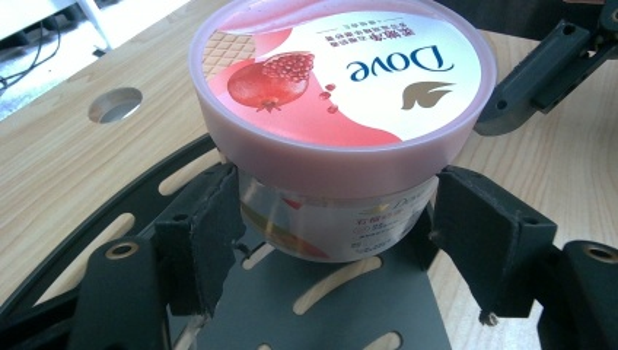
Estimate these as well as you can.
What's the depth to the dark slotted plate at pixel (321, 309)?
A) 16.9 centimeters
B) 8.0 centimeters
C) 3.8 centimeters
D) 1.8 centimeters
A) 16.9 centimeters
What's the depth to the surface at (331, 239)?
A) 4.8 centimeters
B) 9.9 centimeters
B) 9.9 centimeters
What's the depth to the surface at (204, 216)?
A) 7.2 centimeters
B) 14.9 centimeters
A) 7.2 centimeters
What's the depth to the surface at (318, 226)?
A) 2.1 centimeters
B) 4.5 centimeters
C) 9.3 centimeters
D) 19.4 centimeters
C) 9.3 centimeters
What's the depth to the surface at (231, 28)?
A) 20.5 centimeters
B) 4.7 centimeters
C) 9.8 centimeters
C) 9.8 centimeters
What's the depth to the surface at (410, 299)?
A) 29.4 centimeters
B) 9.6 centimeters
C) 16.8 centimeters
C) 16.8 centimeters
